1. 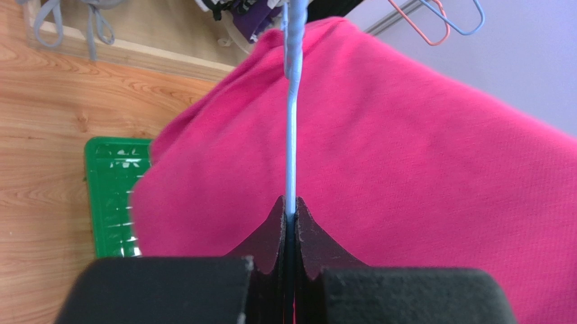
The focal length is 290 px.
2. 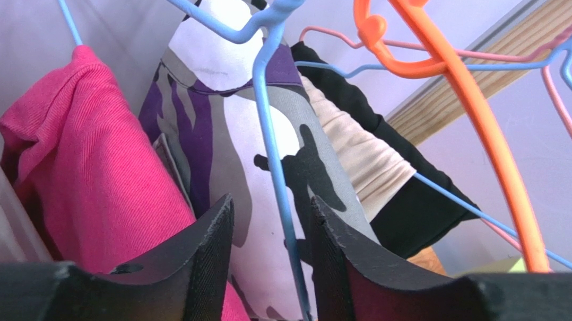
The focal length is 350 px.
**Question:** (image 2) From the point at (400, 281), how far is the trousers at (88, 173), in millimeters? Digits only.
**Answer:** 187

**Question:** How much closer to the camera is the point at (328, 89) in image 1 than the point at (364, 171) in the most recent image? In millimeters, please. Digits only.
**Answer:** 116

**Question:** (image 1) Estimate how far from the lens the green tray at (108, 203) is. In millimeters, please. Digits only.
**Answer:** 448

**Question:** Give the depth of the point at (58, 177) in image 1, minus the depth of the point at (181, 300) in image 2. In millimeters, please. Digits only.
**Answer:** 351

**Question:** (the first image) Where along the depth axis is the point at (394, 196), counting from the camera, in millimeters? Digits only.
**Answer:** 158

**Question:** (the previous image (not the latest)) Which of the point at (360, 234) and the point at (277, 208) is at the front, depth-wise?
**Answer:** point at (277, 208)

